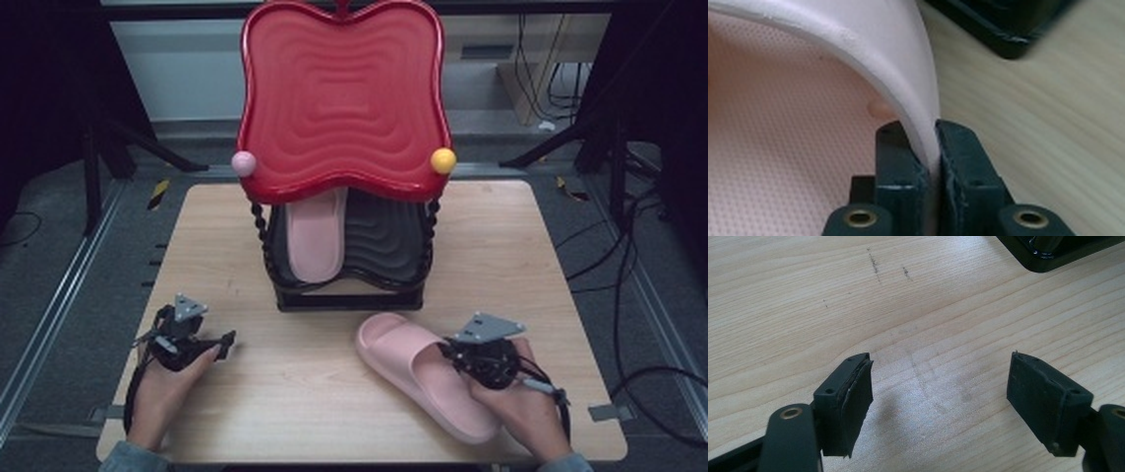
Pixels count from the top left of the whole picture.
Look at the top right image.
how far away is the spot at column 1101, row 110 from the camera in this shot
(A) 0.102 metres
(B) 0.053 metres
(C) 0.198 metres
(C) 0.198 metres
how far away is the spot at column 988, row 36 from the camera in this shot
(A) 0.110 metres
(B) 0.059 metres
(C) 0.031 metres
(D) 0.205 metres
(D) 0.205 metres
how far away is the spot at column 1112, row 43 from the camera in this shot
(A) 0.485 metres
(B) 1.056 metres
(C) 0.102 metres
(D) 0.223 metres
(D) 0.223 metres
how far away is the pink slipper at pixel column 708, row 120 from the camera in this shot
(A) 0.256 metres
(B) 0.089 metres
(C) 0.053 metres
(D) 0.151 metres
(D) 0.151 metres
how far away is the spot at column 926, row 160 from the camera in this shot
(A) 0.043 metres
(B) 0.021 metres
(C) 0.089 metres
(C) 0.089 metres
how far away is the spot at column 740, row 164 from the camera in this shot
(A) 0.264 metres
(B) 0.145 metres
(B) 0.145 metres
